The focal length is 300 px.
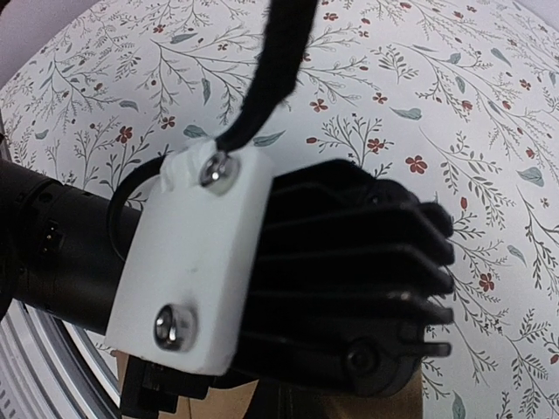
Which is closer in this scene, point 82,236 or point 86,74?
point 82,236

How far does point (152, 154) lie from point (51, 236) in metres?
0.163

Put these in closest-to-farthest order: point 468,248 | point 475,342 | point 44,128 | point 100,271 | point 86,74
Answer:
1. point 100,271
2. point 475,342
3. point 468,248
4. point 44,128
5. point 86,74

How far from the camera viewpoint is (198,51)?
278 millimetres

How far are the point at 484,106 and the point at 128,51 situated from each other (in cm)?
39.5

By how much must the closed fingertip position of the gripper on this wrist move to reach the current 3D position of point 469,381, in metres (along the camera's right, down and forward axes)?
(0.130, 0.068, 0.061)

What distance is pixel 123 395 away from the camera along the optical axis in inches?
2.93

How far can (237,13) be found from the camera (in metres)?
0.297

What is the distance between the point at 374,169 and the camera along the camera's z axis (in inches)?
8.43

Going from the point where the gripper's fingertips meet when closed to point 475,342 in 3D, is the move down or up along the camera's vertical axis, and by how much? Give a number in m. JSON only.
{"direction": "down", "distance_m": 0.042}

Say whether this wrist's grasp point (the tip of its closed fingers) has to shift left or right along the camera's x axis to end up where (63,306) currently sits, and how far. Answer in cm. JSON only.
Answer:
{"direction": "left", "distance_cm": 8.2}

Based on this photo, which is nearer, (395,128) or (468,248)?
(468,248)

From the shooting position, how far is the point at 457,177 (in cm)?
20.6

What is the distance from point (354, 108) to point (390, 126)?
34mm

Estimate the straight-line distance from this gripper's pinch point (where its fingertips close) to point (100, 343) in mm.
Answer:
175

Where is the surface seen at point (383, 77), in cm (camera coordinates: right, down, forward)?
(9.5, -12.0, 24.5)

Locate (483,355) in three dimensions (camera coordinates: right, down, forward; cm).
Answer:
(14.4, 10.5, 15.9)

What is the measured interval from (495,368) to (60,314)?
0.852ft

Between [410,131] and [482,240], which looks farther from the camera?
[410,131]

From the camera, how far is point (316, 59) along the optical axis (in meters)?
0.257

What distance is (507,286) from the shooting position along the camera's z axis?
17.4 centimetres

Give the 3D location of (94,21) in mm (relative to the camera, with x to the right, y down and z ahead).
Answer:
(-292, -293, 341)

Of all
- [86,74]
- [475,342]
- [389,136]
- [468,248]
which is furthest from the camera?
[86,74]

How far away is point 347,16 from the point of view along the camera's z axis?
11.07 inches

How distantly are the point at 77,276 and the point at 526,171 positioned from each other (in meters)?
0.318

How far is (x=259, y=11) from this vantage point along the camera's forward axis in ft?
0.965

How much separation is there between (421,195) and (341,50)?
0.532 ft
